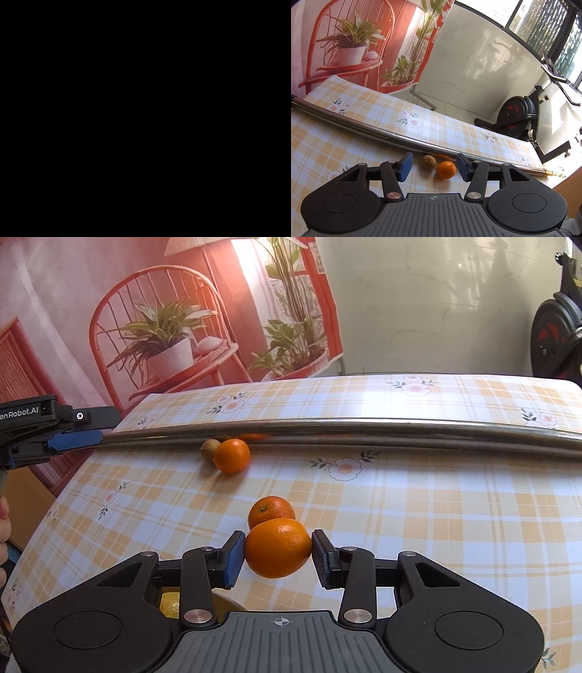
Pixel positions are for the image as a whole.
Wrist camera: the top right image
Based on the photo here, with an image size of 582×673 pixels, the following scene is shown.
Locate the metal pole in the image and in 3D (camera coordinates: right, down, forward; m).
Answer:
(381,131), at (-0.100, 0.015, 0.249)

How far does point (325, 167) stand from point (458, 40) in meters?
1.261

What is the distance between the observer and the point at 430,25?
2.415ft

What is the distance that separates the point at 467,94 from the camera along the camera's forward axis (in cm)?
141.6

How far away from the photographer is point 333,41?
0.323 m

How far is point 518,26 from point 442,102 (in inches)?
50.86

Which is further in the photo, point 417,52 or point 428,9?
point 417,52

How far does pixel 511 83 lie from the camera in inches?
51.29

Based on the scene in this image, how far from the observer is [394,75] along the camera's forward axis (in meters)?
0.818

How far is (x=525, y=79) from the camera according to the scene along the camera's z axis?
4.100 ft

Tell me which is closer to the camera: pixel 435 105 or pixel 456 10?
pixel 456 10

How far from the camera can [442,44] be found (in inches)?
41.87

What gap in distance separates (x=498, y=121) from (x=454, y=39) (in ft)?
3.071

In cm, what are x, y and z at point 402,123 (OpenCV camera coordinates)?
(-7.6, 0.0, 32.7)

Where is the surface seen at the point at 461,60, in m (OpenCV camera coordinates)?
(0.259, -0.596, 1.170)

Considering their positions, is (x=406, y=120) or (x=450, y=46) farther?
(x=450, y=46)

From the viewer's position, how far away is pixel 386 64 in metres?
0.690

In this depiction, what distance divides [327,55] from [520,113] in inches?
55.54

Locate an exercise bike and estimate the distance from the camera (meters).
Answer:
(520,116), 1.054 meters
